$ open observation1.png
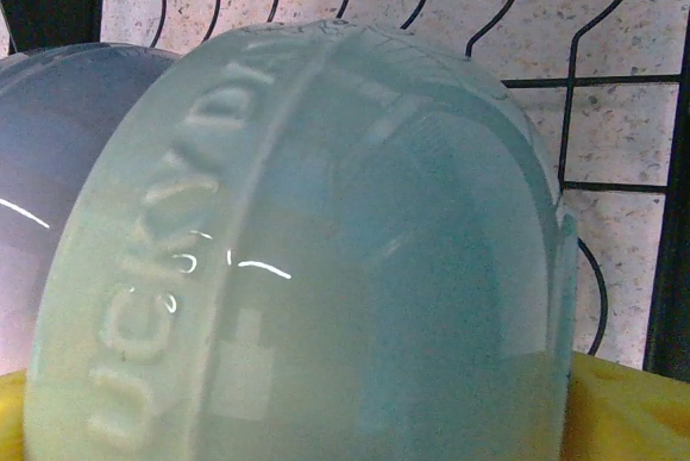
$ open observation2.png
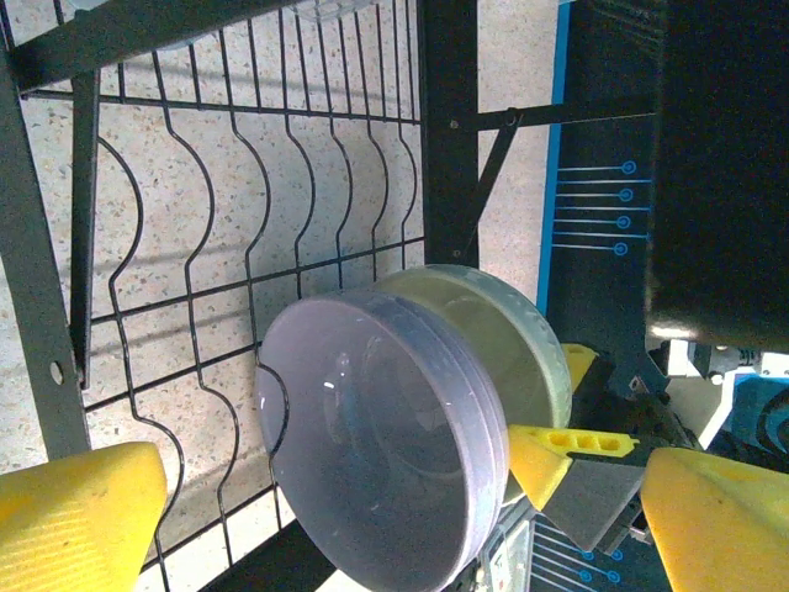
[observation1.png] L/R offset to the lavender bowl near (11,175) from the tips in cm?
left by 6.2
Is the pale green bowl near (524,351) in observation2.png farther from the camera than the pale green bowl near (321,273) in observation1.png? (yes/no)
yes
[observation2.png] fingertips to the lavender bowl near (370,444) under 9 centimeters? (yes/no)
no
